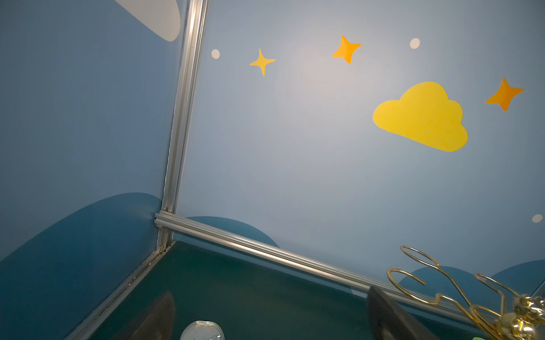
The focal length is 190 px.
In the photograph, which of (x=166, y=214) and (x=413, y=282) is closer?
(x=166, y=214)

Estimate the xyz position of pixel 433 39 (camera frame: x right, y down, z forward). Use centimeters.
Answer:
(37.3, -31.7, 43.5)

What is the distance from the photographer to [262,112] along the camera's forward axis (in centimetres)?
49.9

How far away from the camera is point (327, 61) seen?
458 millimetres

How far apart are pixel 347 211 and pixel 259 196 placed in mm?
260

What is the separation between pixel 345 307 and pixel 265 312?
0.26m

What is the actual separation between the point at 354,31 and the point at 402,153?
30.6 cm

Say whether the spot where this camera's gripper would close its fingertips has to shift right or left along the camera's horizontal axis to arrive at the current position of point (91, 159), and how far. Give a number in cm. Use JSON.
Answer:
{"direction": "left", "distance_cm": 29.9}

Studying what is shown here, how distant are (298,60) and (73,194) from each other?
1.681 ft

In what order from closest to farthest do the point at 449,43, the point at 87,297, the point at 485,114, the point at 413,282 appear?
1. the point at 87,297
2. the point at 449,43
3. the point at 485,114
4. the point at 413,282

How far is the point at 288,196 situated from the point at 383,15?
451mm

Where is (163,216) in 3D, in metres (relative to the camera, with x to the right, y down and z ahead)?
(-0.297, 0.072, 0.540)

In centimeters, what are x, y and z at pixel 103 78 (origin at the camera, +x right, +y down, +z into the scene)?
(-26.1, -16.4, 30.4)

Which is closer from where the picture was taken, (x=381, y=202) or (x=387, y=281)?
(x=381, y=202)

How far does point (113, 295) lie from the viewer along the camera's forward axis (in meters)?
0.41

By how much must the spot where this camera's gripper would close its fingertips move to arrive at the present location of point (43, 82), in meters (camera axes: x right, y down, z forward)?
(-0.273, -0.174, 0.141)

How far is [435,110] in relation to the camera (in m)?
0.48

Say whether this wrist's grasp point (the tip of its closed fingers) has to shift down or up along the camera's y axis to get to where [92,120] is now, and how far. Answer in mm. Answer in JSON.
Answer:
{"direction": "up", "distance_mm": 154}

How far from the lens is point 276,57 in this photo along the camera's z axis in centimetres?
46.2

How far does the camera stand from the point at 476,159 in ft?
1.65

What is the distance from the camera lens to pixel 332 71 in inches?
18.26

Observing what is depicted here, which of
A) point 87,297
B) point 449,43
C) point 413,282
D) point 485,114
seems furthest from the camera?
point 413,282

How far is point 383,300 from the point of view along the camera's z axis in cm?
8.0

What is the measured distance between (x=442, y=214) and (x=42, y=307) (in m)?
0.90

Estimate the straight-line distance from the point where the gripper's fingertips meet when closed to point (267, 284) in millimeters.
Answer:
492

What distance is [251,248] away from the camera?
0.56 meters
